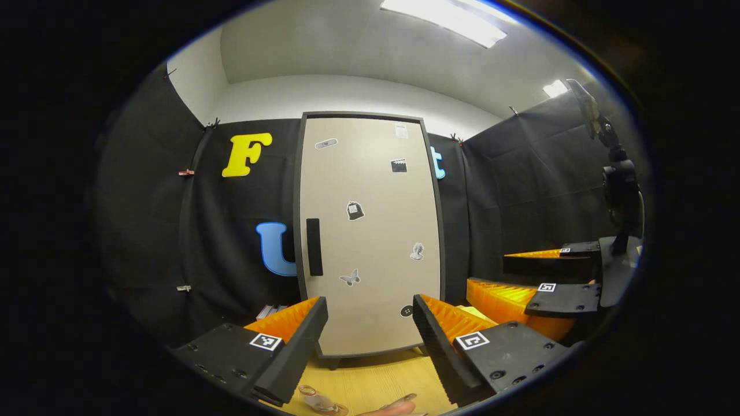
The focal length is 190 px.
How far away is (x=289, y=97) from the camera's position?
1.044 metres

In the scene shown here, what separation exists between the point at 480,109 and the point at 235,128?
2242 mm

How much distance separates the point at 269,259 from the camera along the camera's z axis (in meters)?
0.779

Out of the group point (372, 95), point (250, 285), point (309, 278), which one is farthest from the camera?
point (372, 95)

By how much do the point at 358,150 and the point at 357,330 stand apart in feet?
1.849

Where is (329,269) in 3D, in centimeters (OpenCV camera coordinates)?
(-9.5, 16.3, 42.0)

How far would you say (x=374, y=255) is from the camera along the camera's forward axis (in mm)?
446

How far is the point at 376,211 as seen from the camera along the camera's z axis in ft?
1.523

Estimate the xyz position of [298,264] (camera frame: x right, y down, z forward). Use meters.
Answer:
(-0.172, 0.150, 0.410)

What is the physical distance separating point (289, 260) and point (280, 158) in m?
0.622

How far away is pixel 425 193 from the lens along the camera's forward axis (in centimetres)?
49.4

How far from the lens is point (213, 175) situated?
74.7cm

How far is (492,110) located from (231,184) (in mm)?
2455

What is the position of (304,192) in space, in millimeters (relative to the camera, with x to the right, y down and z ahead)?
(-160, -51, 439)

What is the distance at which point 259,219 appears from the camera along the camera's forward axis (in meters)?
0.804

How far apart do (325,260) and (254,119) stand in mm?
1165

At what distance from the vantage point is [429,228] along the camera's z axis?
1.576 feet

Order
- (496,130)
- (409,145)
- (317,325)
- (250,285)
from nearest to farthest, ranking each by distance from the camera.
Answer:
(317,325)
(409,145)
(250,285)
(496,130)

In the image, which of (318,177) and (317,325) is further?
(318,177)

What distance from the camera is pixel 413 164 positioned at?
0.504 meters

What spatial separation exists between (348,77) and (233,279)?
188.2 centimetres

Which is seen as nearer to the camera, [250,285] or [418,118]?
[418,118]

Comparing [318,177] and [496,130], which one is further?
[496,130]
